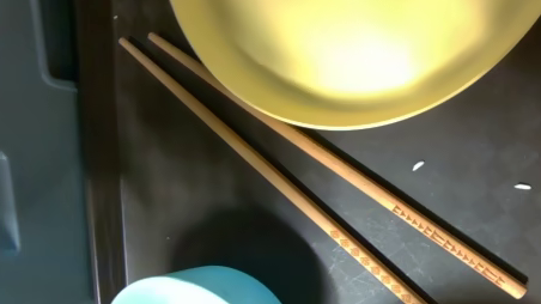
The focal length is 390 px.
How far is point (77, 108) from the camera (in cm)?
23.8
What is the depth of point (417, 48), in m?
0.175
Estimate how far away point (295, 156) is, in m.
0.209
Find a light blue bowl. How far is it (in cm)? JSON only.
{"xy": [158, 301], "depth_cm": 24.6}
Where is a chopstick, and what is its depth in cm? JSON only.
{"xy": [497, 275], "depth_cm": 18.4}
